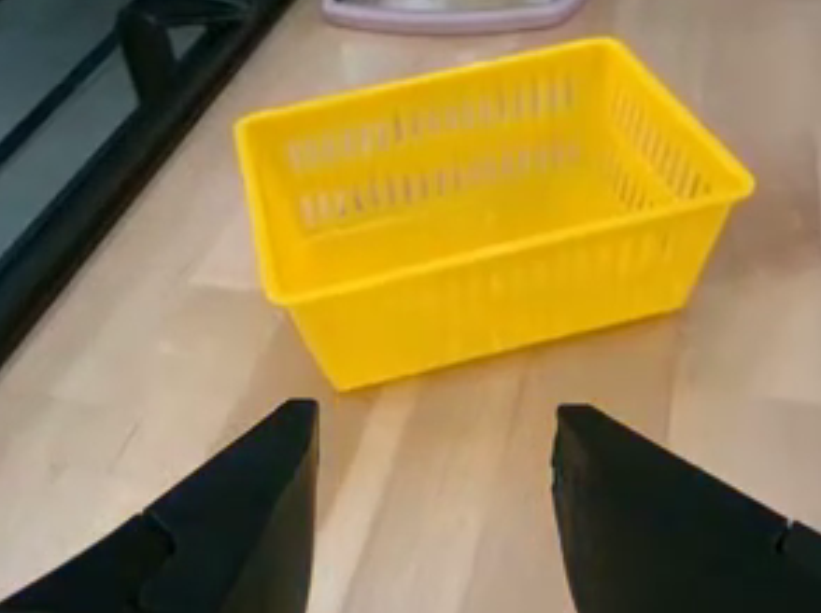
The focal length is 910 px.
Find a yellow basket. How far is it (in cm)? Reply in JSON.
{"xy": [488, 205], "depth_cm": 37.4}
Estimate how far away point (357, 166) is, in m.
0.360
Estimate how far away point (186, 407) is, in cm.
31.7
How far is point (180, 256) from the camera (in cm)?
38.3
